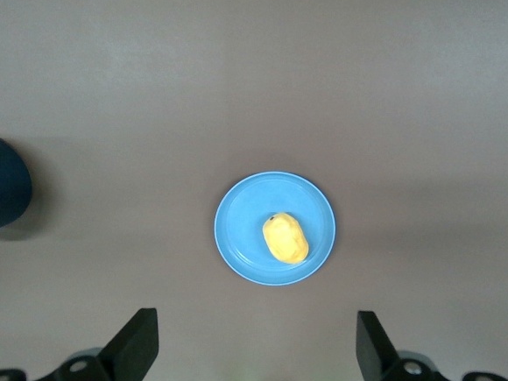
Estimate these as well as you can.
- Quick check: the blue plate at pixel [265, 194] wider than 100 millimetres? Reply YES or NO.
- YES.
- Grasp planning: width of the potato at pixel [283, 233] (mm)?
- 60 millimetres.
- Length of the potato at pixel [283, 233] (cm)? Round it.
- 9 centimetres.
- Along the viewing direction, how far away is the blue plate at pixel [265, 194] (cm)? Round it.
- 55 centimetres.
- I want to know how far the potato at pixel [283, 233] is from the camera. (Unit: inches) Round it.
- 21 inches.
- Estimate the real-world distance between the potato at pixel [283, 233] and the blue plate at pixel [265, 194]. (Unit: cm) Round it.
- 7 centimetres.
